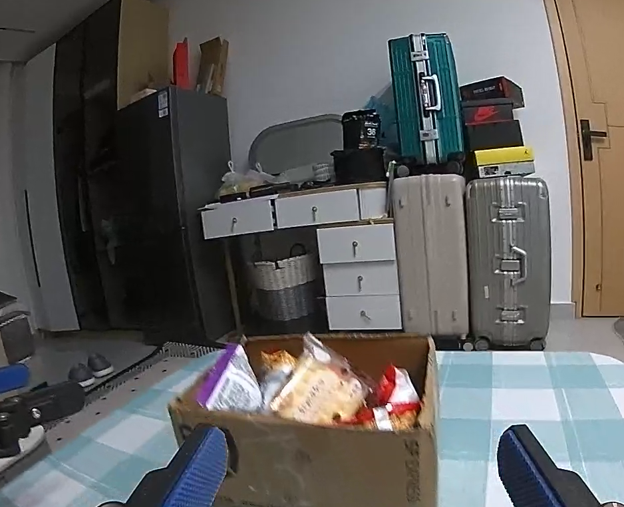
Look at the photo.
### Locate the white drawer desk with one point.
[337, 251]

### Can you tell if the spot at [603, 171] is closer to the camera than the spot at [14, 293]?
Yes.

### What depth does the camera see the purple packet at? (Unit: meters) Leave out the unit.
0.33

